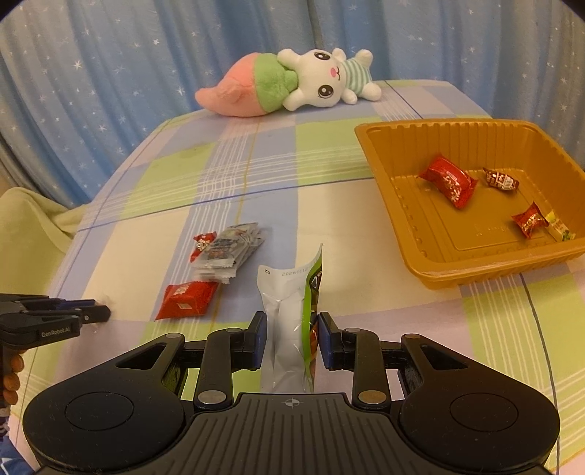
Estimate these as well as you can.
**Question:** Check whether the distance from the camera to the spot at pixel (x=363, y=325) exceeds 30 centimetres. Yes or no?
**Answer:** no

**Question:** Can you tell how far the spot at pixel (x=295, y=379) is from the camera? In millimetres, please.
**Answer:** Looking through the camera, the spot at pixel (x=295, y=379) is about 124 millimetres away.

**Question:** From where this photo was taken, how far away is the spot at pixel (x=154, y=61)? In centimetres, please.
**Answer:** Looking through the camera, the spot at pixel (x=154, y=61) is about 56.8 centimetres away.

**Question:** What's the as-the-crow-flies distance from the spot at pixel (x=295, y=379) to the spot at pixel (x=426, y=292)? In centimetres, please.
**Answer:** Measured point to point, the spot at pixel (x=295, y=379) and the spot at pixel (x=426, y=292) are 14.4 centimetres apart.

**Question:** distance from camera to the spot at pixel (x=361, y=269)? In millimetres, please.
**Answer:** The camera is separated from the spot at pixel (x=361, y=269) by 240 millimetres.

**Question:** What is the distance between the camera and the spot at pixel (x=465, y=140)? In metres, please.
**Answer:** The z-distance from the camera to the spot at pixel (x=465, y=140) is 0.267 metres.

